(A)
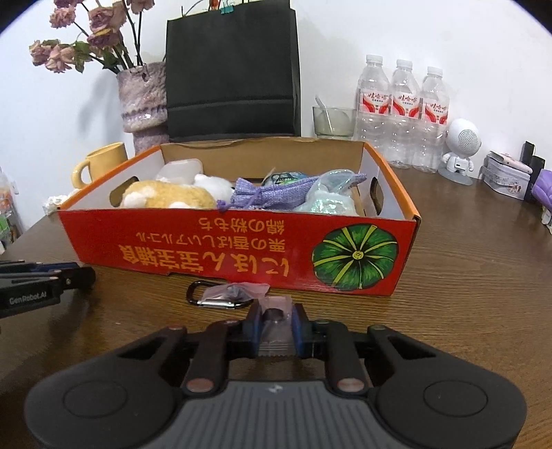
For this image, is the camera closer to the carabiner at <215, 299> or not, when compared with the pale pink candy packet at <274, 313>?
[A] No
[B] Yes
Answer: [A] No
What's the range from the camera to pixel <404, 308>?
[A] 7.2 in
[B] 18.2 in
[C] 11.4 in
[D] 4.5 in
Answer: [A] 7.2 in
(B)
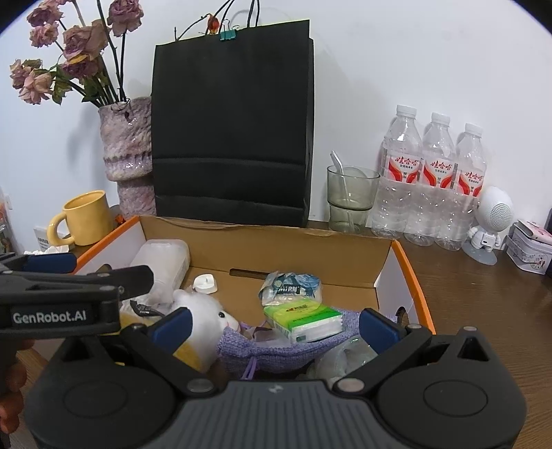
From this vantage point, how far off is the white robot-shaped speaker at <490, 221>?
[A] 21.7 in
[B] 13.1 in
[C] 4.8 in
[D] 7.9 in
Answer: [B] 13.1 in
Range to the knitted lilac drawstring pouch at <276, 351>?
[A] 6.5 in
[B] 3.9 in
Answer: [A] 6.5 in
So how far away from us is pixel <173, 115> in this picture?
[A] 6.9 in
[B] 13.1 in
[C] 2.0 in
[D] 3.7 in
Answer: [B] 13.1 in
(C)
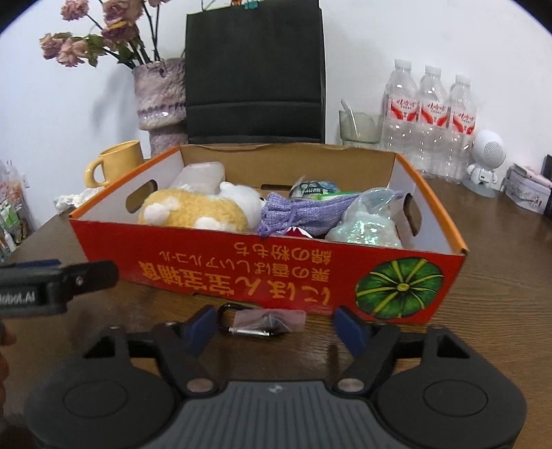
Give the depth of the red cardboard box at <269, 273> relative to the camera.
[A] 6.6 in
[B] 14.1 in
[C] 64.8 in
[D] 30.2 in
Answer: [A] 6.6 in
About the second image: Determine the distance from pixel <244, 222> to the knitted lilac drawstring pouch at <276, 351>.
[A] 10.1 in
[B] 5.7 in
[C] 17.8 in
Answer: [A] 10.1 in
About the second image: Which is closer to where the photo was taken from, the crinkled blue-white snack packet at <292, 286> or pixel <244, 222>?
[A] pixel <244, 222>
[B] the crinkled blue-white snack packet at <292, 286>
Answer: [B] the crinkled blue-white snack packet at <292, 286>
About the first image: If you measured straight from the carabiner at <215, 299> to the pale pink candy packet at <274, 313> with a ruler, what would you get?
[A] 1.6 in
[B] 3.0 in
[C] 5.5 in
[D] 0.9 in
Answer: [B] 3.0 in
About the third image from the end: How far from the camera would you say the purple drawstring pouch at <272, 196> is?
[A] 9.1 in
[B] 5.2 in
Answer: [A] 9.1 in
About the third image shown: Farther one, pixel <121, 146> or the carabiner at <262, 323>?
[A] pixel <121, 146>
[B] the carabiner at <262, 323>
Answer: [A] pixel <121, 146>
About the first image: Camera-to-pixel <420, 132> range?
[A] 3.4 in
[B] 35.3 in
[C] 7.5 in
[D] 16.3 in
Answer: [D] 16.3 in
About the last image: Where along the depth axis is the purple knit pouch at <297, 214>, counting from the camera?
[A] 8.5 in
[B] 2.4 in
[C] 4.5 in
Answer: [A] 8.5 in
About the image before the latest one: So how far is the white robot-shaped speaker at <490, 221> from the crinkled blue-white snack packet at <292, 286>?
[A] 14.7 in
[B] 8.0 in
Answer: [A] 14.7 in
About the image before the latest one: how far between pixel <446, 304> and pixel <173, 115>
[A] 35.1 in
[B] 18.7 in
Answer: [B] 18.7 in
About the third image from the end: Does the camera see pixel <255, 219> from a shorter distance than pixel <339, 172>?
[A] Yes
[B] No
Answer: [A] Yes
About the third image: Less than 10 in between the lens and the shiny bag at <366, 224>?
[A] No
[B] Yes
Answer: [B] Yes
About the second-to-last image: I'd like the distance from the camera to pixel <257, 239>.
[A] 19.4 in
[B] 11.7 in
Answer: [B] 11.7 in
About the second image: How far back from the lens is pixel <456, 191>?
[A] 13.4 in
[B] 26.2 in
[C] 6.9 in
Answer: [A] 13.4 in
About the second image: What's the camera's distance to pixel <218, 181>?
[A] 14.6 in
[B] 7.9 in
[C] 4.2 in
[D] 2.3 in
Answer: [A] 14.6 in
